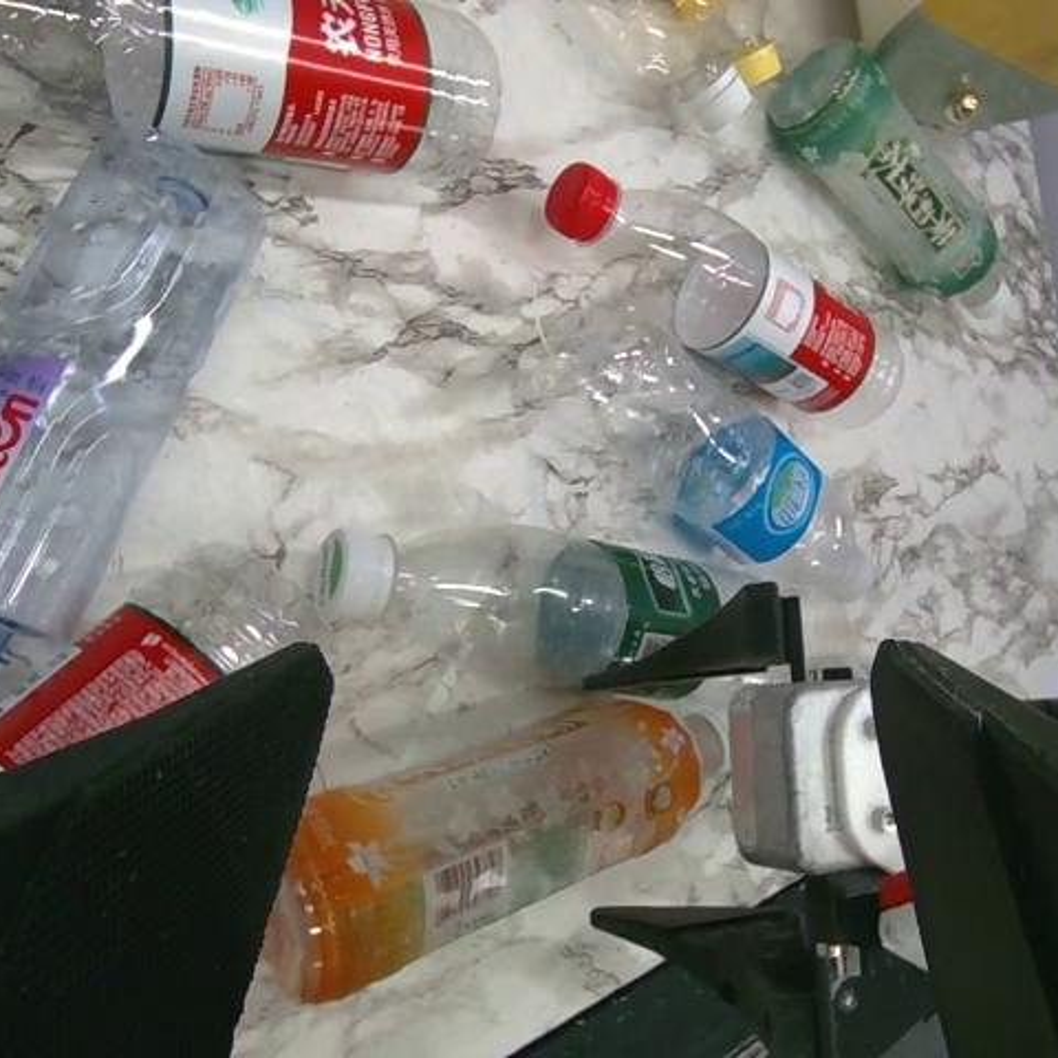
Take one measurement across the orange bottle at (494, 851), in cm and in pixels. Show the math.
True span ≈ 5.8 cm
Edges: (451, 759), (521, 906)
Apparent span = √((521 - 451)² + (906 - 759)²) = 163 px
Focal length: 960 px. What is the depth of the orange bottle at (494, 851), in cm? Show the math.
Depth = focal length × true span / apparent span = 960 × 5.8 / 163 = 34.2 cm
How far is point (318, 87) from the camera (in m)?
0.317
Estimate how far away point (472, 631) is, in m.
0.404
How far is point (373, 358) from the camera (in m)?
0.385
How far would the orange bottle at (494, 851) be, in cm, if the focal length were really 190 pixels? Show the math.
Depth = focal length × true span / apparent span = 190 × 5.8 / 163 = 6.8 cm
